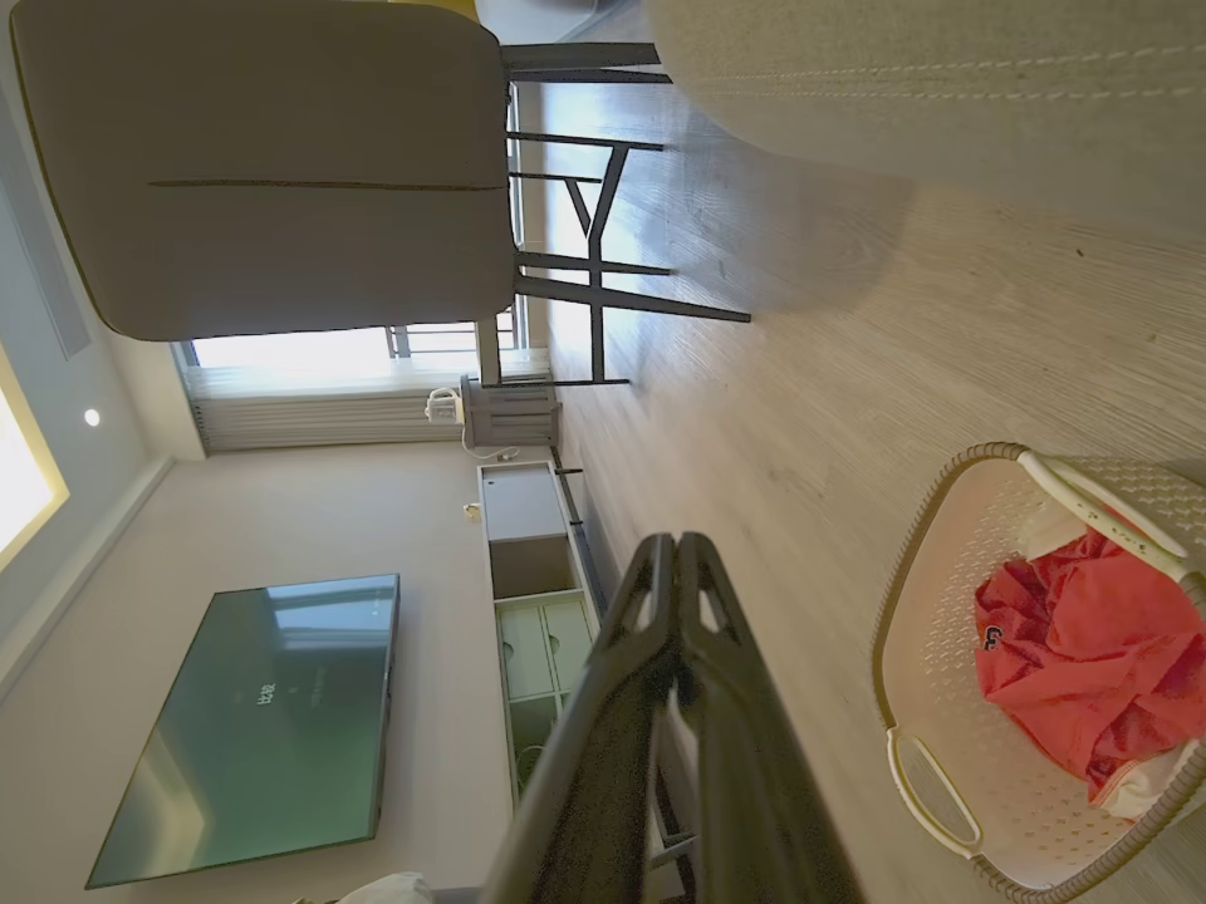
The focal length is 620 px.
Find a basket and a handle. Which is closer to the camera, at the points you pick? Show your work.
Basket: at (1044, 845), depth ≈ 44.4 cm
Handle: at (1072, 487), depth ≈ 35.6 cm
Comparison: 35.6 < 44.4
Answer: handle
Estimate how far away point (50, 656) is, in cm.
224.6
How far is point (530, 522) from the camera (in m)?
2.538
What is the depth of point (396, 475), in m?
3.311
